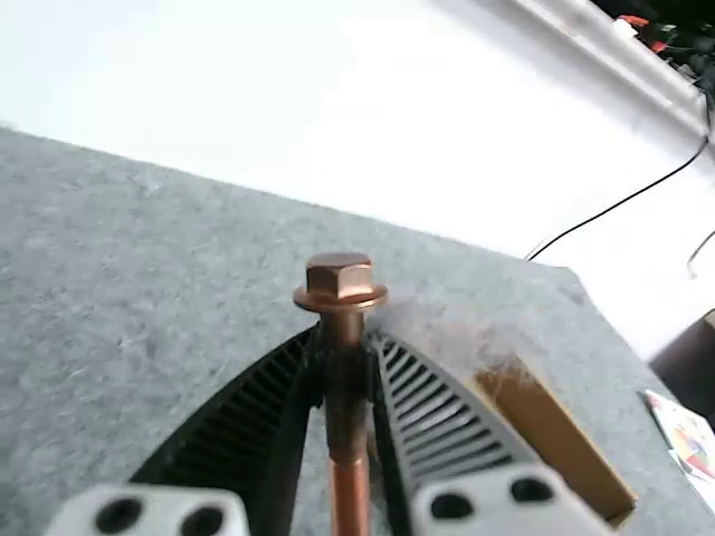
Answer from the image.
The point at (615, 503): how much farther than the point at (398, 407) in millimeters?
234mm.

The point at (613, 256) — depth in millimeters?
705mm.

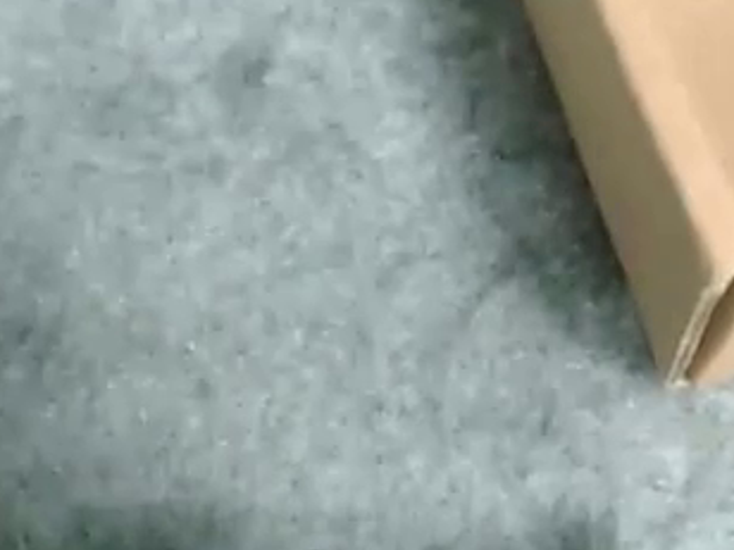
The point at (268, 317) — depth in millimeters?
157mm.

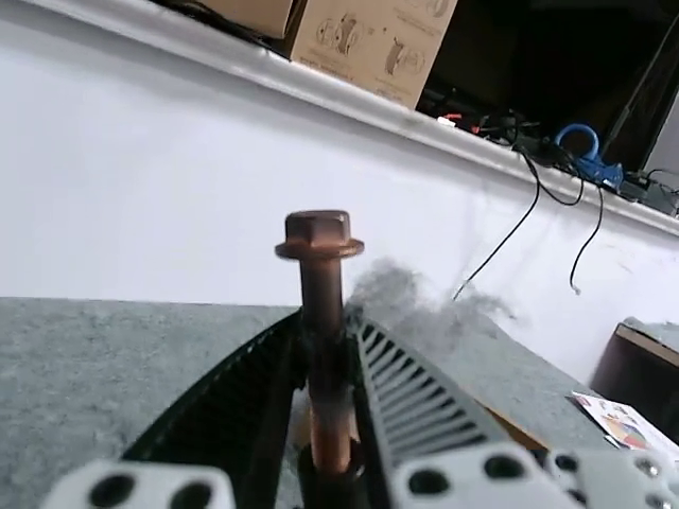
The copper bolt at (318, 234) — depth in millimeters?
123mm.

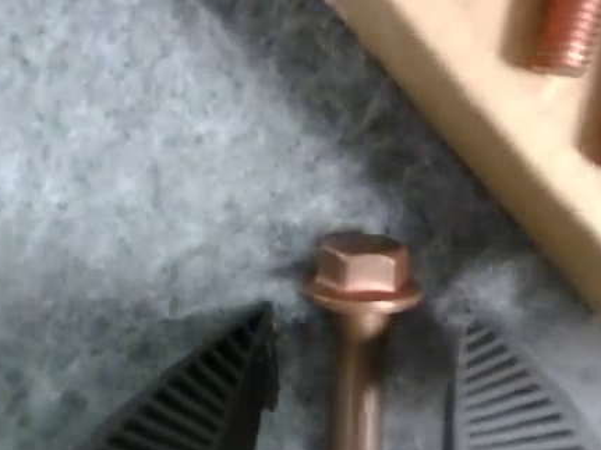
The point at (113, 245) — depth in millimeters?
109mm.

